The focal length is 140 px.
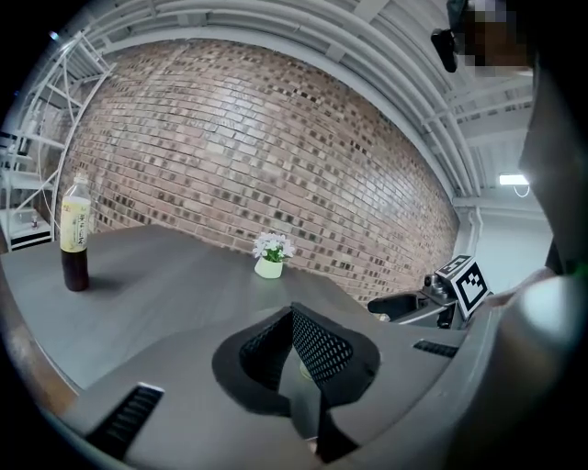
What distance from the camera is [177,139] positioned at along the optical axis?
59.8cm

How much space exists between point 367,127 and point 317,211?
0.908 metres

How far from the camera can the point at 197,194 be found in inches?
27.19

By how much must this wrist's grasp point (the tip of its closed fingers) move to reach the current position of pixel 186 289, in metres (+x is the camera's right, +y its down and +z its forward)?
(-0.296, 0.096, 0.192)

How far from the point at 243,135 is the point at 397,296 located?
1.008 meters

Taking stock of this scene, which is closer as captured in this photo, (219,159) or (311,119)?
(219,159)

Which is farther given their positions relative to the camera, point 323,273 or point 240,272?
point 323,273

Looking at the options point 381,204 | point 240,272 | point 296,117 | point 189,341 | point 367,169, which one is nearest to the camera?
point 189,341

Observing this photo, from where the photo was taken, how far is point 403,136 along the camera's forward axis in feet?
3.494

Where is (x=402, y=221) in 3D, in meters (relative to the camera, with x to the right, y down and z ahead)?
(1.082, -0.123, 1.168)

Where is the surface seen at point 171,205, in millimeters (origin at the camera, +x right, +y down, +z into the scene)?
(-721, -171, 651)

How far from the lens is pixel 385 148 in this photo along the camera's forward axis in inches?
39.56

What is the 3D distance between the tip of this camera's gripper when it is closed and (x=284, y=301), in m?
0.393

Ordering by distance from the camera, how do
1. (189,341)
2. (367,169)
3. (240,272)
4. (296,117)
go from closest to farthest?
1. (189,341)
2. (240,272)
3. (296,117)
4. (367,169)

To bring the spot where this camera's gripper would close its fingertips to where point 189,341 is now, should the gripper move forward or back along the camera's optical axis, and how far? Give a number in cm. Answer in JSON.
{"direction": "forward", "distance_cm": 6.4}

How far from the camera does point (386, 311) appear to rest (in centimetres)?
22.5

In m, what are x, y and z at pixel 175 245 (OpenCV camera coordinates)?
(-0.531, 0.052, 0.508)

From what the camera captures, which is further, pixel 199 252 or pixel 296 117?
pixel 296 117

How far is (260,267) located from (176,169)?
760mm

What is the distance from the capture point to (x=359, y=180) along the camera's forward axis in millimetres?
962

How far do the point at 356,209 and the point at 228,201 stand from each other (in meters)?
0.888

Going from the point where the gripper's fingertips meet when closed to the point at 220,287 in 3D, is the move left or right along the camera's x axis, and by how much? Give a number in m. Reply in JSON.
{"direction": "left", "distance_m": 0.238}

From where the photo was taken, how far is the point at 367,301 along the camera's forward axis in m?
1.176

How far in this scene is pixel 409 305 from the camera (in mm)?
198

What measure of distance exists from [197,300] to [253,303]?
158mm

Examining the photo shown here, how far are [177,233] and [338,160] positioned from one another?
3.717 feet

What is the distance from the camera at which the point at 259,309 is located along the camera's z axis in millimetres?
362
